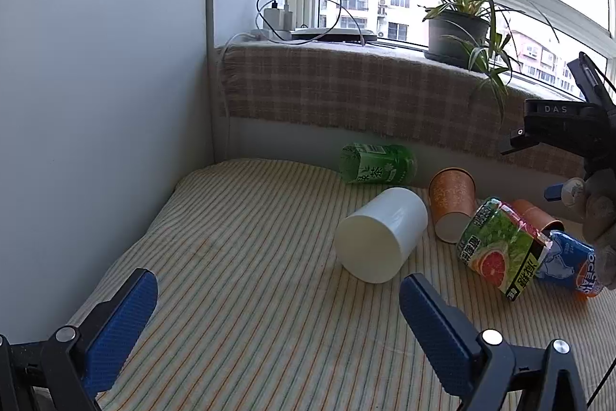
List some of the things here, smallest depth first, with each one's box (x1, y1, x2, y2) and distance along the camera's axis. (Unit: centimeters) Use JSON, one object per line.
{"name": "green juice carton", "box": [457, 198, 552, 301], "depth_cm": 22.4}
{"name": "white cylindrical container", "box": [334, 187, 428, 283], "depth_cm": 25.1}
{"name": "brown paper cup", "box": [428, 168, 478, 244], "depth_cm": 31.4}
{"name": "green plastic bottle", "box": [340, 143, 417, 185], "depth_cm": 39.3}
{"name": "white power adapter", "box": [262, 1, 293, 32], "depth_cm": 57.9}

